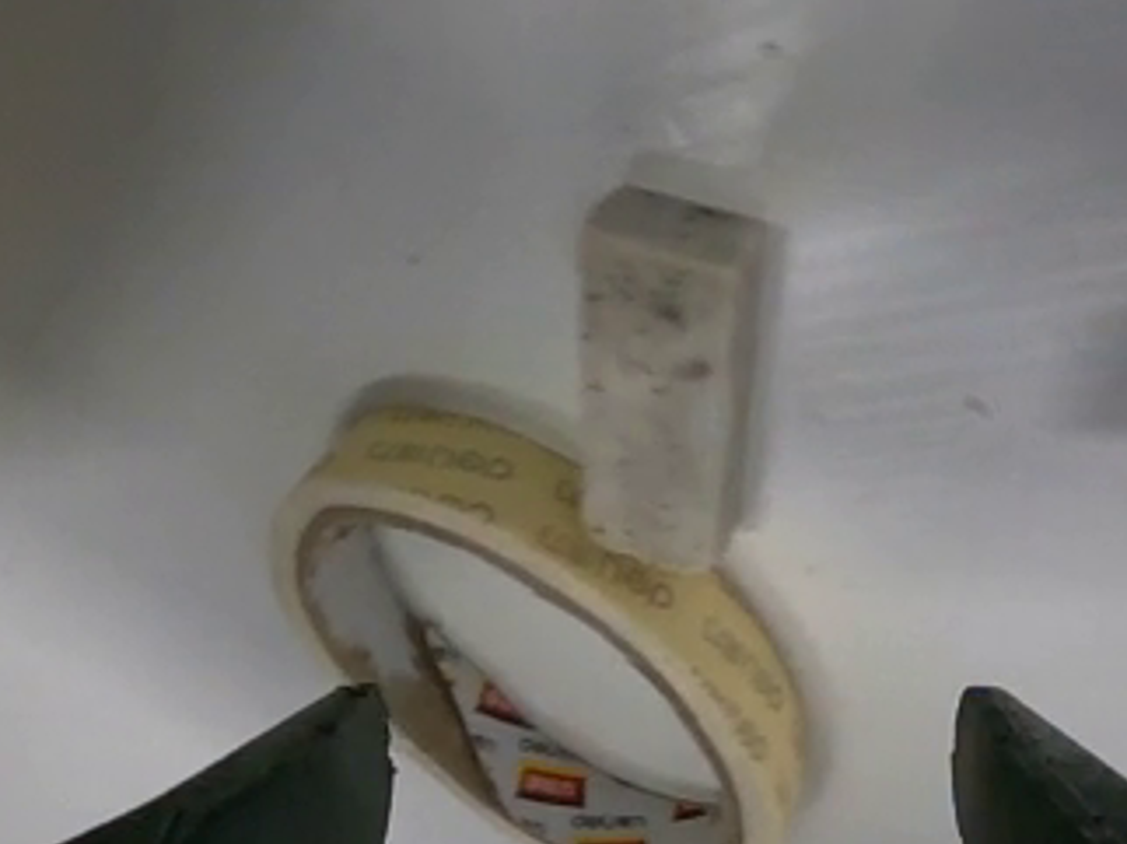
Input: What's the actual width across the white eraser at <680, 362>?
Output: Something like 0.023 metres.
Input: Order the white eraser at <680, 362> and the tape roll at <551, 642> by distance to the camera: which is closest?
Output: The white eraser, it seems.
